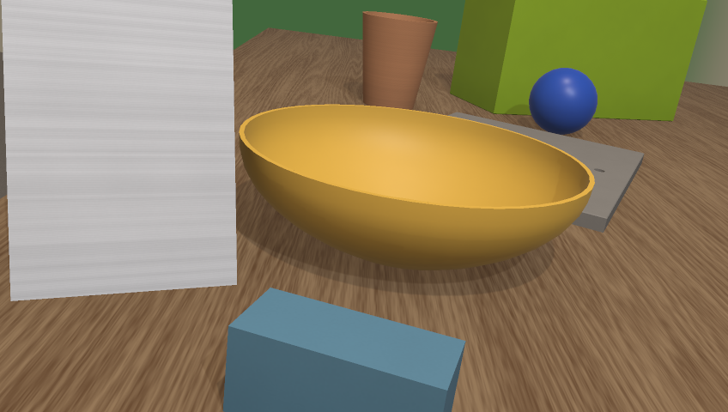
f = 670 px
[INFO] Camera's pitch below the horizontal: 20 degrees
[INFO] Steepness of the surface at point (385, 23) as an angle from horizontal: 83 degrees
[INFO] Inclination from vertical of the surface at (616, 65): 0 degrees
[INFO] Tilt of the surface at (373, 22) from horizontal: 83 degrees
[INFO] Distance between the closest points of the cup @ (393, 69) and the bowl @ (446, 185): 0.203 m
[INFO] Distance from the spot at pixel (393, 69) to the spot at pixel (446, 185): 0.238 m
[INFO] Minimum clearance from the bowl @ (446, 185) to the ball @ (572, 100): 0.208 m
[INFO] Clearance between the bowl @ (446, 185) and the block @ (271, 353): 0.051 m
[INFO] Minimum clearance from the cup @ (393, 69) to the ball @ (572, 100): 0.095 m
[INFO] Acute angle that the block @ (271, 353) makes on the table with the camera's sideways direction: 18 degrees
